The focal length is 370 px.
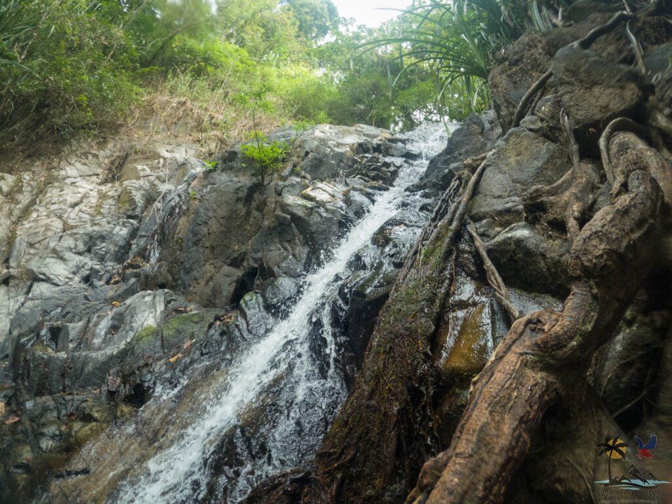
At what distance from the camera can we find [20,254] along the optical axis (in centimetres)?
685

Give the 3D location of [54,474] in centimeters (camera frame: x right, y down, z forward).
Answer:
(-314, 248, 413)

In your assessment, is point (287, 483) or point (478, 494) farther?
point (287, 483)

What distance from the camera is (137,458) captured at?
421 centimetres

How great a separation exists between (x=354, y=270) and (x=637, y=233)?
4164mm

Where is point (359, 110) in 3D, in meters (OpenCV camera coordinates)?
(0.82, -4.96, 12.98)

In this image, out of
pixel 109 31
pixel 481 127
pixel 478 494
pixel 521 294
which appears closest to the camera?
pixel 478 494

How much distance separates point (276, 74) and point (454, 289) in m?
12.9

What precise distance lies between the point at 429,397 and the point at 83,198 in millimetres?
8518

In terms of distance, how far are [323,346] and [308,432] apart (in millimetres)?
1214

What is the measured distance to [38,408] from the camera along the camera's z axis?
4.90 metres

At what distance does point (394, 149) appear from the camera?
35.0 ft

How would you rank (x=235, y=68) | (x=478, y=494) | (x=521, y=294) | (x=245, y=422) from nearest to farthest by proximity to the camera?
(x=478, y=494) < (x=521, y=294) < (x=245, y=422) < (x=235, y=68)

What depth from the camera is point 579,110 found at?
3424mm

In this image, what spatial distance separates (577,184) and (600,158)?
559 millimetres

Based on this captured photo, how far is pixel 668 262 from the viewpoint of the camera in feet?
7.04

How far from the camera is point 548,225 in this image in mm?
3182

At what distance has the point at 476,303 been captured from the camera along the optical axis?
3.19m

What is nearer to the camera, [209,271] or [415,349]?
[415,349]

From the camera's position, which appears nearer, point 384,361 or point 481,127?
point 384,361

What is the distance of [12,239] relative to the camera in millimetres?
7035

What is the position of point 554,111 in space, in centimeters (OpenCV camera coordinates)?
(221, -142, 376)

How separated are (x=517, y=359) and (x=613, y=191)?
1.42 meters
